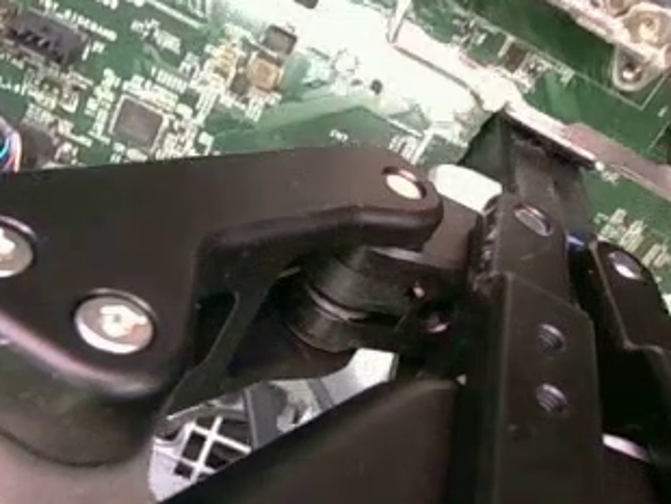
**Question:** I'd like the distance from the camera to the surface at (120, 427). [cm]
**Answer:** 7.1 cm

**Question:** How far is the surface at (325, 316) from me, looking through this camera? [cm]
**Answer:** 10.9 cm

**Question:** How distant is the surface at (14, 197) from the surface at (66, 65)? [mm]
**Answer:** 151 mm

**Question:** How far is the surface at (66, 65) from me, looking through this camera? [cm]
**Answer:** 22.1 cm

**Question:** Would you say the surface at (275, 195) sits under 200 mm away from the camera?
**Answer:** yes

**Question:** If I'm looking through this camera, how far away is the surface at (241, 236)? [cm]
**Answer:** 9.1 cm

